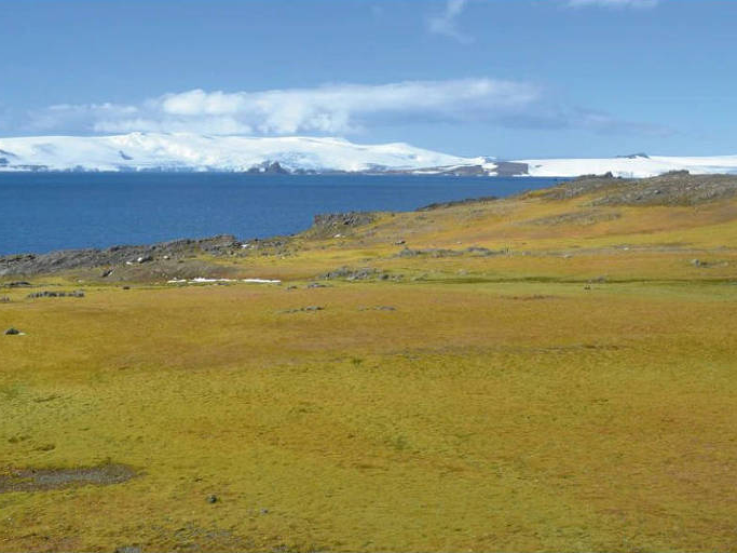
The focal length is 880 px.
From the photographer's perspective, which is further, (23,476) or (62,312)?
(62,312)

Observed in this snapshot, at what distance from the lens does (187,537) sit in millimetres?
20751

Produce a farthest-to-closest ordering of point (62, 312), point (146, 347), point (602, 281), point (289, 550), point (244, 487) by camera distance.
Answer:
point (602, 281) → point (62, 312) → point (146, 347) → point (244, 487) → point (289, 550)

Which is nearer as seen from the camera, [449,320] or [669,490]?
[669,490]

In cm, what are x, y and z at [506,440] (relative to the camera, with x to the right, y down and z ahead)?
(447, 529, 2832)

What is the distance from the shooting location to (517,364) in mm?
38670

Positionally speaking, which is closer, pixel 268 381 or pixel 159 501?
pixel 159 501

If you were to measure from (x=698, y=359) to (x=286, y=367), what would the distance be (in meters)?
18.5

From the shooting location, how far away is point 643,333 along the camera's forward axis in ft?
144

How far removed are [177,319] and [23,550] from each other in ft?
101

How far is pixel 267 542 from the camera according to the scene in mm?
20311

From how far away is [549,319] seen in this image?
48048 mm

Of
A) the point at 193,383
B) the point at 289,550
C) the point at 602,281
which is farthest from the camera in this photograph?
the point at 602,281

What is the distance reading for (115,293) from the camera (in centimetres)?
6453

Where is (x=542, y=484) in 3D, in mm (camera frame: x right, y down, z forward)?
(4764, 5697, 23965)

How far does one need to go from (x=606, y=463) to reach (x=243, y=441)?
11543 millimetres

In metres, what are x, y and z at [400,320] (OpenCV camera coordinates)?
(1.80, 2.43, 48.73)

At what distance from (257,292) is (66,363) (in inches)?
911

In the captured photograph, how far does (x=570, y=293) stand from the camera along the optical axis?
58.0 m

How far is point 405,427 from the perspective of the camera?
30060 millimetres

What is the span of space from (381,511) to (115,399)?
52.4 feet

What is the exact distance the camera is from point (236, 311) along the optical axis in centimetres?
5287

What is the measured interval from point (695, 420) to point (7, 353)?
30672 mm
